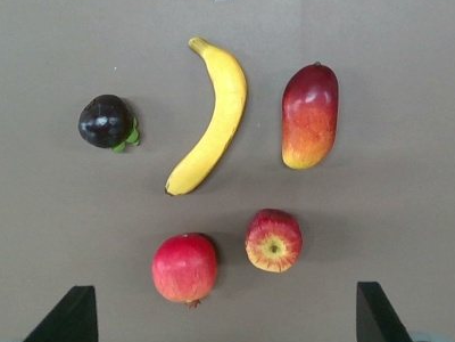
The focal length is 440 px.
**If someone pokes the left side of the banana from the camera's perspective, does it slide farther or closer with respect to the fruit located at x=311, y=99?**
closer

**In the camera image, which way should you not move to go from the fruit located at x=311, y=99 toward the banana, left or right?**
right

